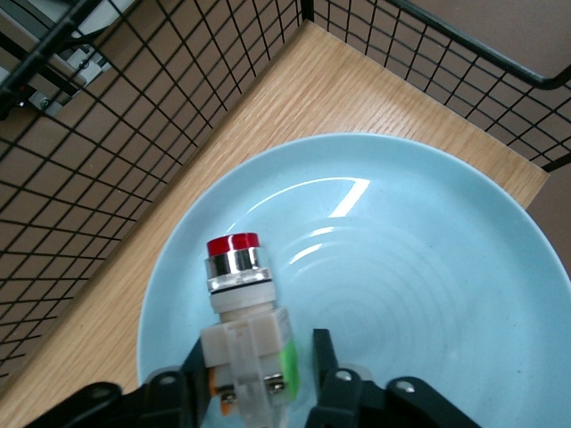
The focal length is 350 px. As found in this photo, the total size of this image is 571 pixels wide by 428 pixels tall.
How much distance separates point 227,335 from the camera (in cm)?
13.6

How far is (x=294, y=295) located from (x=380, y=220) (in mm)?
53

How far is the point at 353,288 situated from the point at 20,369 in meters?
0.174

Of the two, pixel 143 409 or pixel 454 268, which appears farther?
pixel 454 268

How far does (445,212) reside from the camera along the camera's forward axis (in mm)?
159

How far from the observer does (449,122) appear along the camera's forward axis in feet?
0.573

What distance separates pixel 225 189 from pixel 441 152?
0.101m

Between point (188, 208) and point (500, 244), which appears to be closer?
point (500, 244)

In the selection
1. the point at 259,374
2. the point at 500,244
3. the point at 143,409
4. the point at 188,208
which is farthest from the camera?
the point at 188,208

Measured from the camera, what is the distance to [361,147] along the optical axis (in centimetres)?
16.3

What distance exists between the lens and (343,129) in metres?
0.179

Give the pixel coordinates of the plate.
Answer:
[428,294]

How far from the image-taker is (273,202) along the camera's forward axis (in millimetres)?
169

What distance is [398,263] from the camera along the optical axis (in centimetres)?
15.9

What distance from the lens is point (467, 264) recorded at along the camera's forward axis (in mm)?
155

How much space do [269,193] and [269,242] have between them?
0.024 meters

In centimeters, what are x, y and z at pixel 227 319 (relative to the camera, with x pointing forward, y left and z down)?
(14.3, 2.5, 4.2)

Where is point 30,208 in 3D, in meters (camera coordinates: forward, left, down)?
(0.362, 0.272, -0.010)
